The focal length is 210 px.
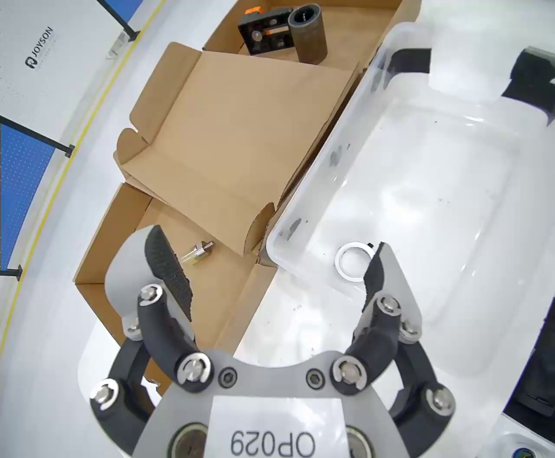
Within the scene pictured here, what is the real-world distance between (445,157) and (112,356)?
2.028 ft

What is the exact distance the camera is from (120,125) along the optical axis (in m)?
1.649

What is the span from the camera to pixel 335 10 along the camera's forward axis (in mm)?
369

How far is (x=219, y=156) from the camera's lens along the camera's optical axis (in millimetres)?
312

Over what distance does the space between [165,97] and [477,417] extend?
631mm

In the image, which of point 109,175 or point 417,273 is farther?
point 109,175

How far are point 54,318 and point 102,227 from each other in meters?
1.916

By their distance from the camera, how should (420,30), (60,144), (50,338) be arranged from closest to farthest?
(420,30), (50,338), (60,144)

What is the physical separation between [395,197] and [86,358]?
2.024 ft

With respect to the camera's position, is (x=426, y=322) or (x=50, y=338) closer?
(x=426, y=322)

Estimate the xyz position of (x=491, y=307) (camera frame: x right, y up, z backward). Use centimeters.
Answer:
(24.6, -8.2, -20.9)

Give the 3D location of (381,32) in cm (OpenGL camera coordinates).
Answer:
(19.4, 34.0, -32.5)

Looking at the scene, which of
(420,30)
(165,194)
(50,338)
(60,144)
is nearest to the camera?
(420,30)

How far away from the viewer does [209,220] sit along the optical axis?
10.60 inches

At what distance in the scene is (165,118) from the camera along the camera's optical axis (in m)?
0.375

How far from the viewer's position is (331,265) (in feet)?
0.895

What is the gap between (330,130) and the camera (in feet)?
0.864

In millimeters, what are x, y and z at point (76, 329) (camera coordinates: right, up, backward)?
(-1386, -705, -1406)

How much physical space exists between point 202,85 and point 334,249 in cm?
35.4

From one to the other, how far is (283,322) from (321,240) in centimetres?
12.2

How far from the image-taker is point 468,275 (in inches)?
8.78

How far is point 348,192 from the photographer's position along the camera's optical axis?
28.6 cm

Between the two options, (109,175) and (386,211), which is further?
(109,175)
